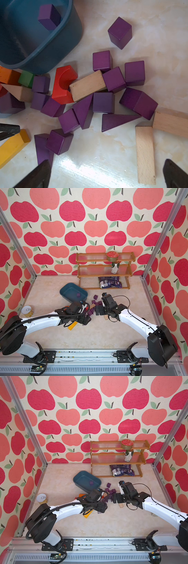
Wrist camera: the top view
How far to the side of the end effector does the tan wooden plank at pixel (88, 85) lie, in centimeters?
3.0 centimeters left
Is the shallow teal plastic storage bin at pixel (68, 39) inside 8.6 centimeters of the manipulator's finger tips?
no
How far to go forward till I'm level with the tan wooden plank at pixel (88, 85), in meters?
approximately 0.118 meters
